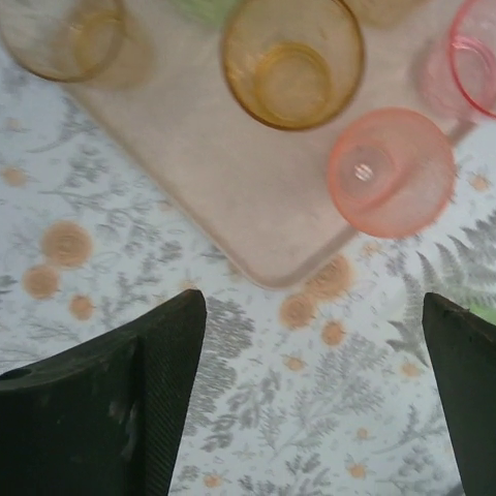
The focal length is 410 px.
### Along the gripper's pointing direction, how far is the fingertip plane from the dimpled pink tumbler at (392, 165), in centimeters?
18.2 centimeters

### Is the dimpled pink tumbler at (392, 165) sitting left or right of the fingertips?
right

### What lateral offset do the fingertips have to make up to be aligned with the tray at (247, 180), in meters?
0.054 meters to the left

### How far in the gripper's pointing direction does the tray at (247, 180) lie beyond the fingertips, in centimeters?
17.5 centimeters

